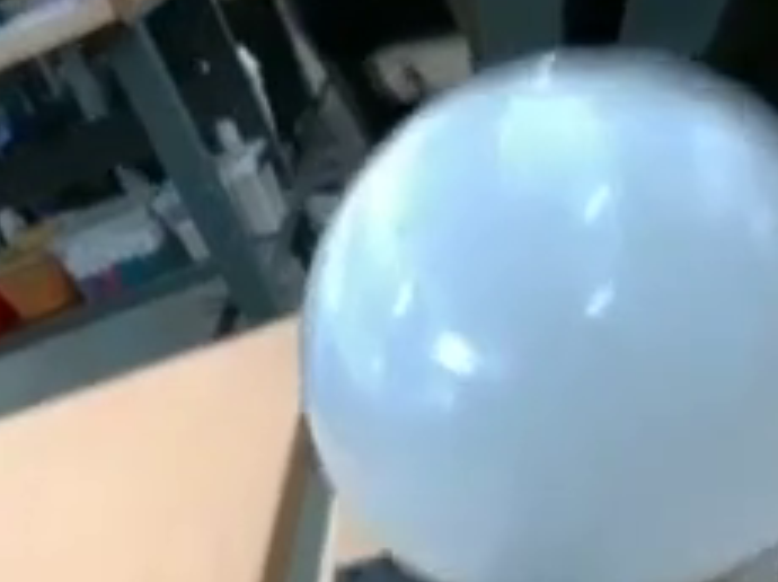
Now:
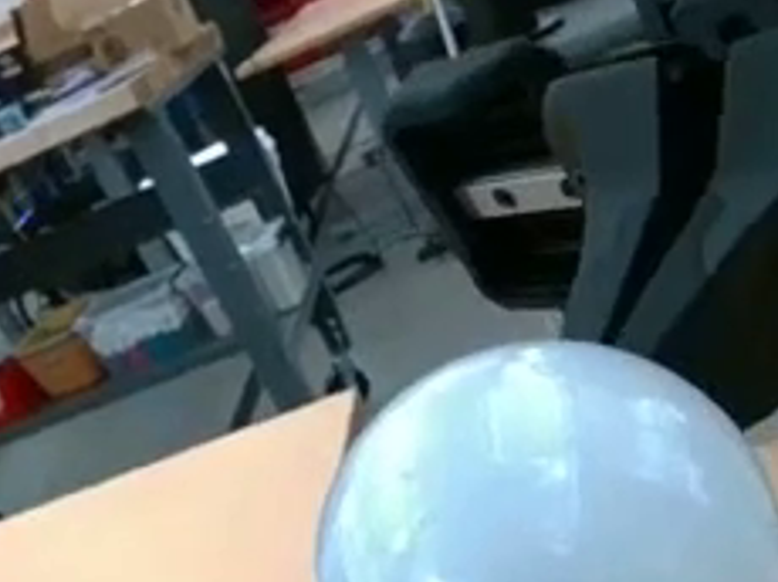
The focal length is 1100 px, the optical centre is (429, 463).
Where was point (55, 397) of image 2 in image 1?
[28, 318]
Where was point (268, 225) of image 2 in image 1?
[249, 146]
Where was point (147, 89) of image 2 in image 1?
out of view
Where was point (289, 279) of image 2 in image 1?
[268, 204]
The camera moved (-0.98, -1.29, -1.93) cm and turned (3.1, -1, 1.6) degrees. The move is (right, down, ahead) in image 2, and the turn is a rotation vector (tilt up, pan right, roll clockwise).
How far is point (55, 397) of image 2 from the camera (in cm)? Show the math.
Same point in image 1: (28, 318)
Lens distortion: small
With the camera's turn undone = (28, 318) rotated by (-3.1, 1, -1.6) degrees = (49, 390)
Parallax in y = 390 - 397 = -7 px, too small to triangulate
Depth by eye ≈ 261.1 cm
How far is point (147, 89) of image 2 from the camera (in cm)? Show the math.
Same point in image 1: out of view, so can't triangulate
Depth by eye ≈ 196.5 cm
